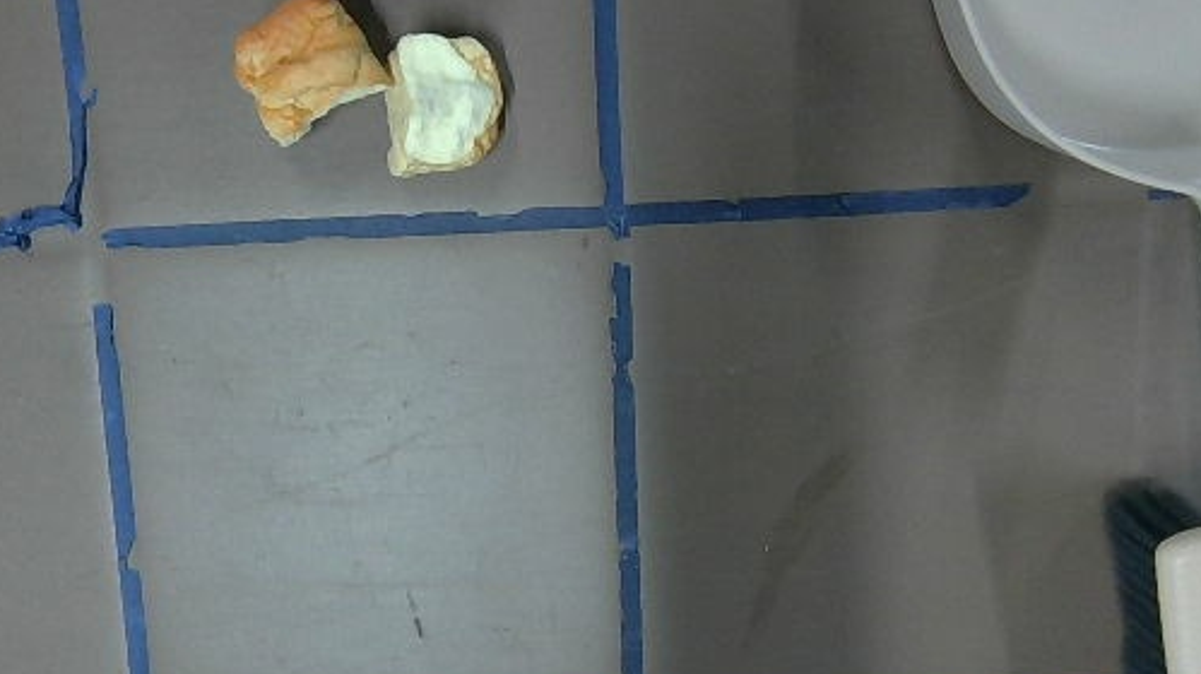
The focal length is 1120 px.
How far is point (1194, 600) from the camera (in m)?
0.47
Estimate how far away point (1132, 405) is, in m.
0.51
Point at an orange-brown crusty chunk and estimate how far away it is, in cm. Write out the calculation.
Pixel: (306, 61)
Edge pixels: (250, 93), (359, 31)
Size in pixels = √((359 - 250)² + (93 - 31)²) = 125 px
Real size ≈ 5.2 cm
Depth = focal length · real size / size in pixels = 1120 · 5.2 / 125 = 46.6 cm
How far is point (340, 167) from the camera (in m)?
0.50
